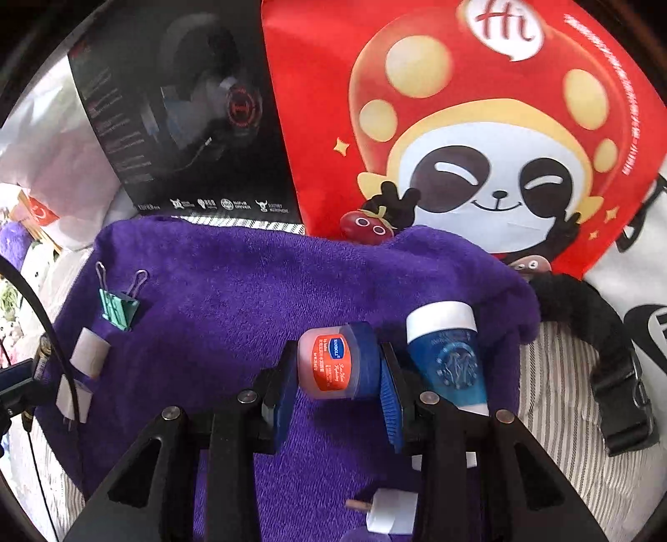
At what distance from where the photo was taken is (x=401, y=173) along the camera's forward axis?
0.114 metres

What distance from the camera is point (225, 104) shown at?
0.377 ft

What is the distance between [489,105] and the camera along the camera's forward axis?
74 millimetres

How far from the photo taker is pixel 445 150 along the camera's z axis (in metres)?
0.097

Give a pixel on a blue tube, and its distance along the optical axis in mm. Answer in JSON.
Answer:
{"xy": [448, 359], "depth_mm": 97}

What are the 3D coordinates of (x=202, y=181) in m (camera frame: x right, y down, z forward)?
(-0.108, -0.081, 0.171)

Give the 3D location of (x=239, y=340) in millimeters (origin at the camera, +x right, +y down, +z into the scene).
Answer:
(-58, 34, 141)

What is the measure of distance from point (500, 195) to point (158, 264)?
23.8cm

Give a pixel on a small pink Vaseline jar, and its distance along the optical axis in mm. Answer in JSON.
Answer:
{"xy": [334, 361], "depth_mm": 107}

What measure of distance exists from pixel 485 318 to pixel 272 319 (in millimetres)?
116

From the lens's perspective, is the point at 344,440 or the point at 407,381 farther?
the point at 344,440

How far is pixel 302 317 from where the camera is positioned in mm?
145

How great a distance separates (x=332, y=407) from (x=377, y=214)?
0.106 m

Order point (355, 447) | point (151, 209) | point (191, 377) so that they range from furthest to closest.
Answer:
point (151, 209) → point (191, 377) → point (355, 447)

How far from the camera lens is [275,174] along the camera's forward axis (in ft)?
0.515

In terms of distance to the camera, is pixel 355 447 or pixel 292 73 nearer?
pixel 292 73

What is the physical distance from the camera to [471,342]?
0.101 metres

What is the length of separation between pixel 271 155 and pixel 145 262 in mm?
140

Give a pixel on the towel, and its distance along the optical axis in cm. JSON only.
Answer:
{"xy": [229, 292], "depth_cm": 15.7}

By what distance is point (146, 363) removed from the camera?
0.438 ft
